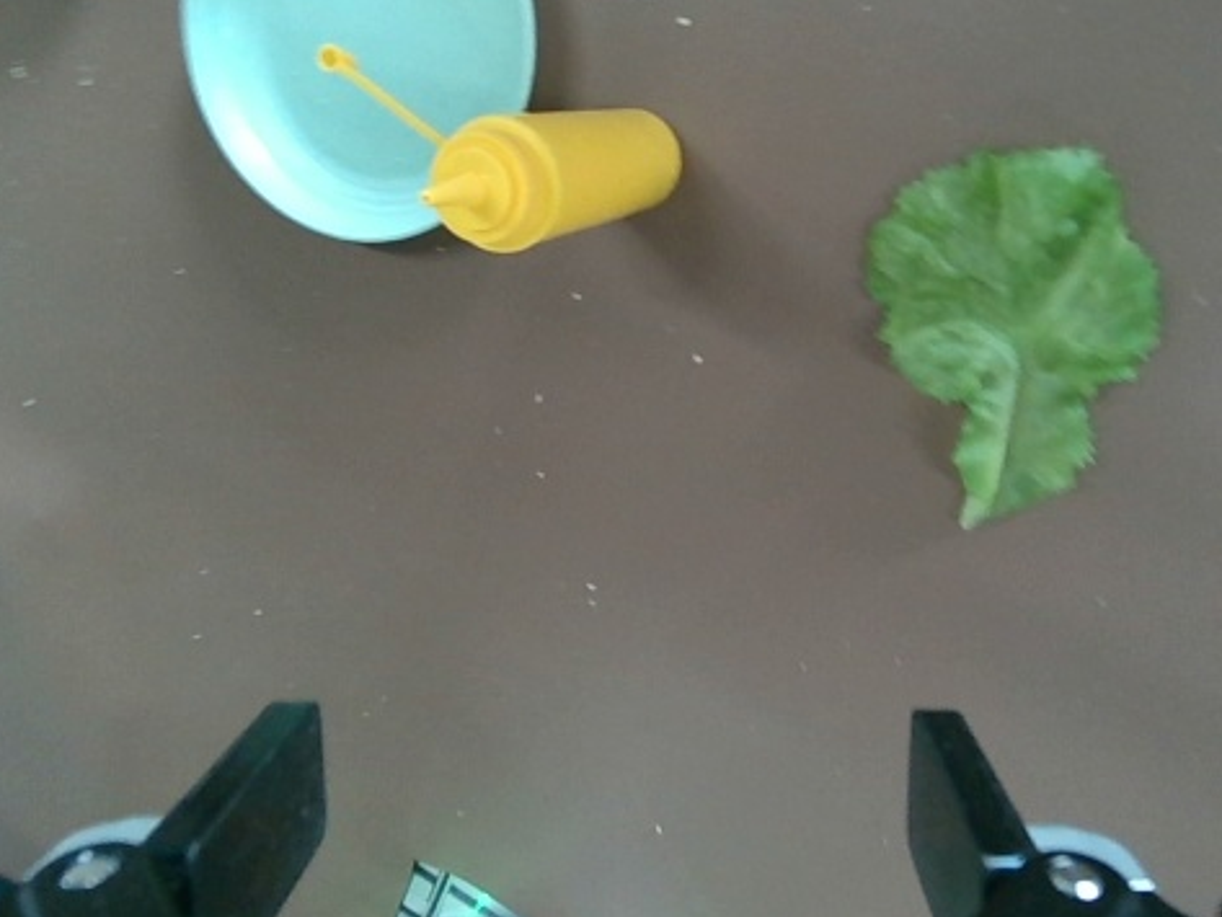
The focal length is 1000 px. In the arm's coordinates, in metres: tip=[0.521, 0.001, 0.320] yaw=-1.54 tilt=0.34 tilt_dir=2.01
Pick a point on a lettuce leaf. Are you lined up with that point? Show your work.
Lettuce leaf: at (1014, 288)
Spot straight below the gripper: (874, 334)
Error right in the picture ≈ 0.060 m
Error up in the picture ≈ 0.026 m
Picture right, in the arm's axes = (cos(yaw), sin(yaw)) = (cos(-1.54), sin(-1.54)) = (0.031, -1.000)
Picture up, in the arm's axes = (-sin(yaw), cos(yaw)) = (1.000, 0.031)
Move = error right × picture right + error up × picture up = 0.060 × (0.031, -1.000) + 0.026 × (1.000, 0.031) = (0.028, -0.059) m
Target = tip + move = (0.521, 0.001) + (0.028, -0.059) = (0.549, -0.058) m
Distance to move = √(0.028² + (-0.059)²) = 0.065 m
Lined up (within 0.02 m)? 0.065 ≥ 0.02, so no
